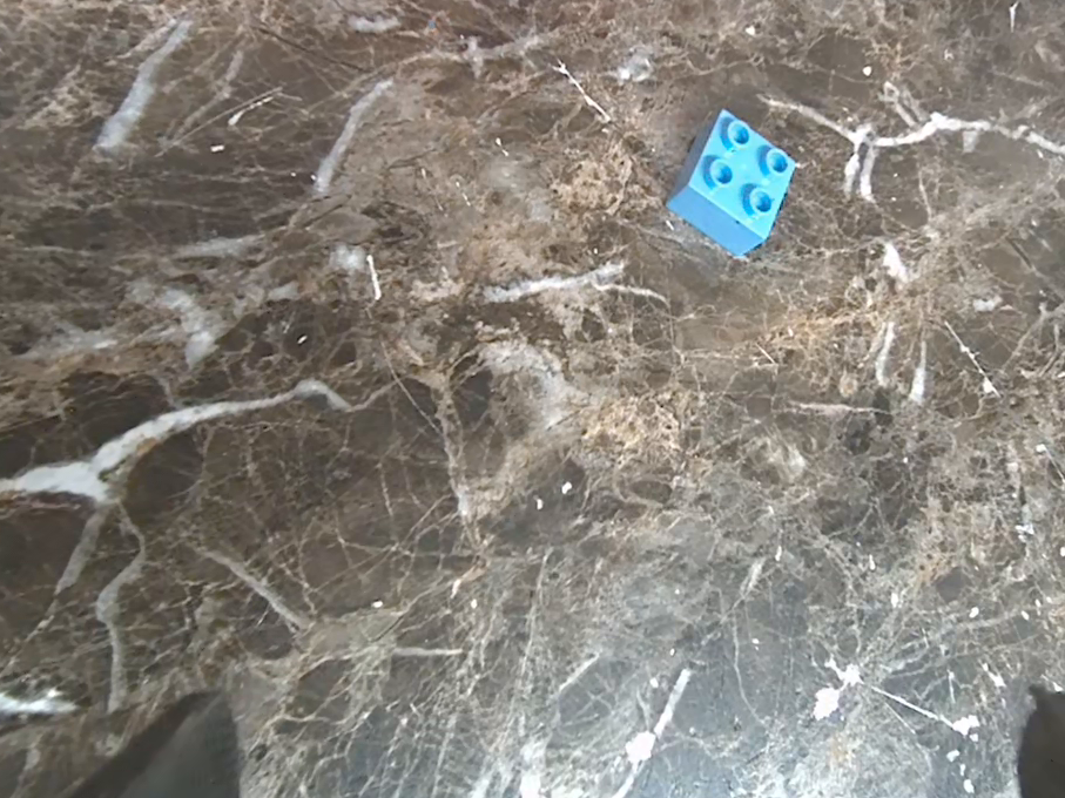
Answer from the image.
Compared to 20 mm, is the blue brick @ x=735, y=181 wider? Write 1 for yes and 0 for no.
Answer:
1
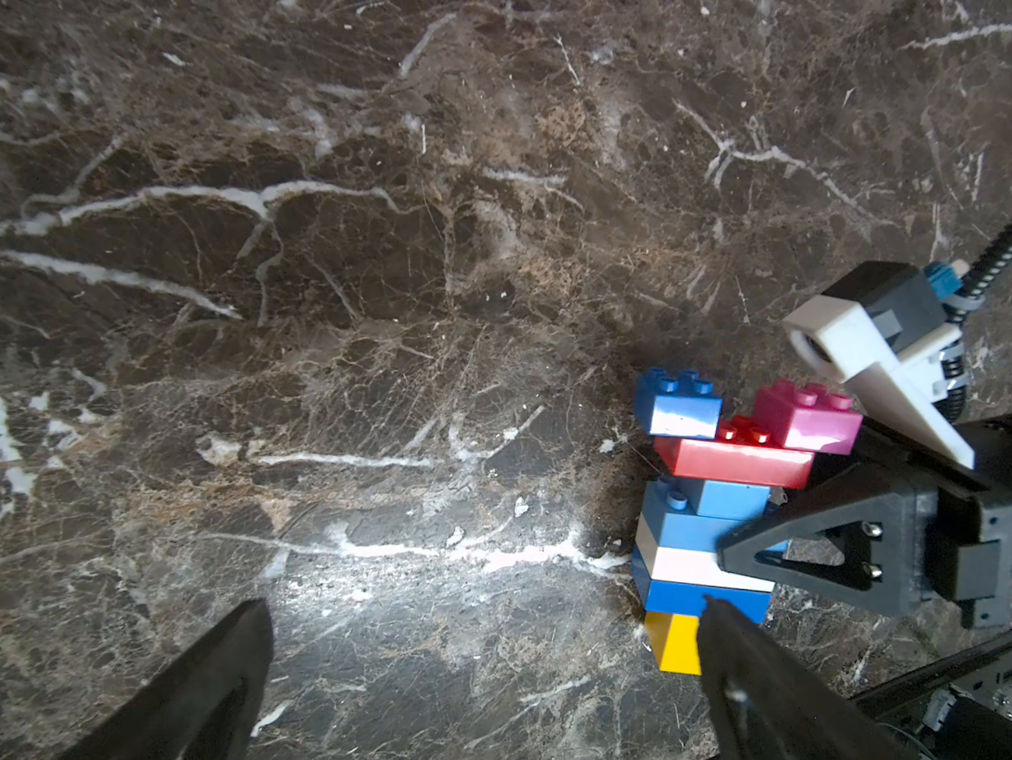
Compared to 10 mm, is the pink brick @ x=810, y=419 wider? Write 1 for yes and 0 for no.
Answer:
1
